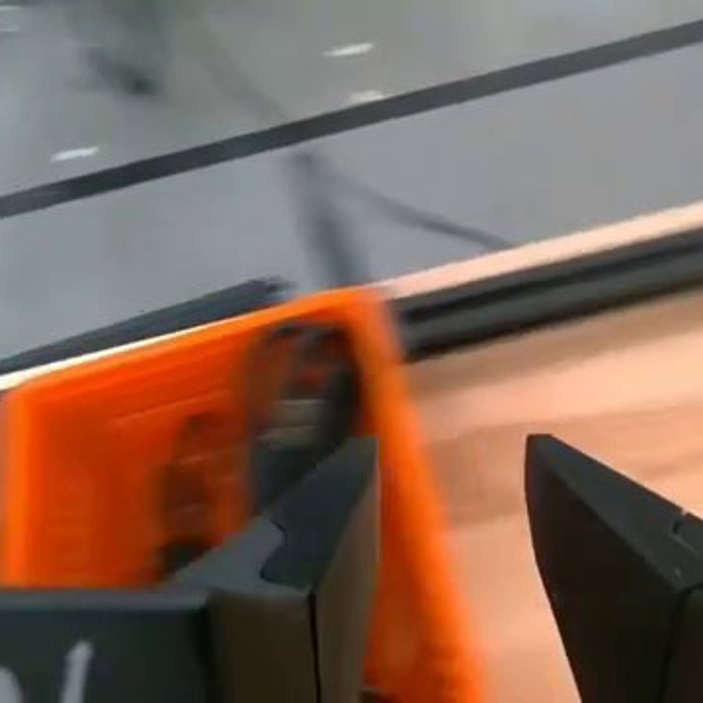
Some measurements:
How far must I translate sideways so my jaws align with the orange basket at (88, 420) in millimeters? Leave out the unit. Count right as positive.
-108

Approach-axis distance from fingertips to the orange basket, please. Use millimeters. Leave out the unit.
82

